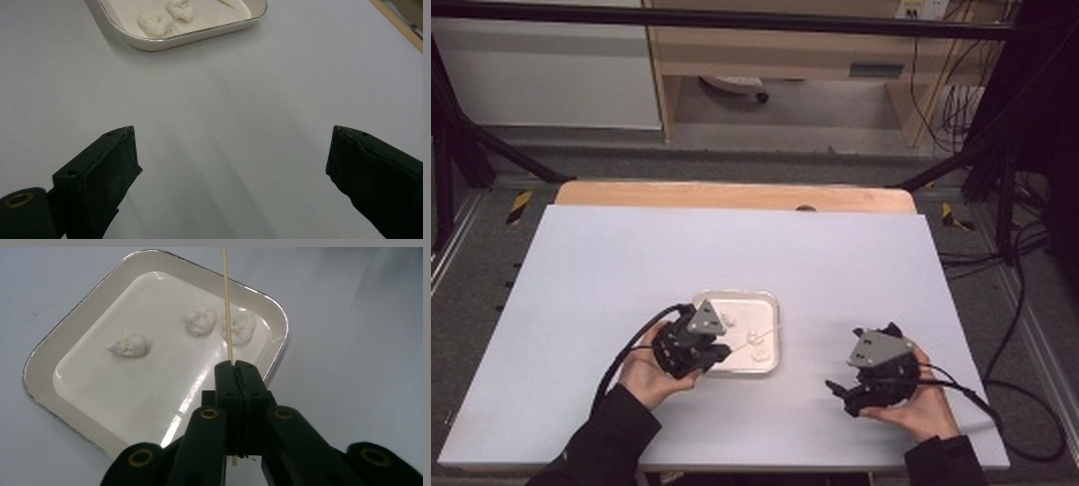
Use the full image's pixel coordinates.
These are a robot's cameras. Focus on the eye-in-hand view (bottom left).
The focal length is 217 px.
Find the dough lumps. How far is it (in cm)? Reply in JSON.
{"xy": [199, 322], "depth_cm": 16.3}
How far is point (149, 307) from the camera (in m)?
0.18
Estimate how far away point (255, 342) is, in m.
0.17
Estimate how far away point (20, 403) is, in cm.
15.6
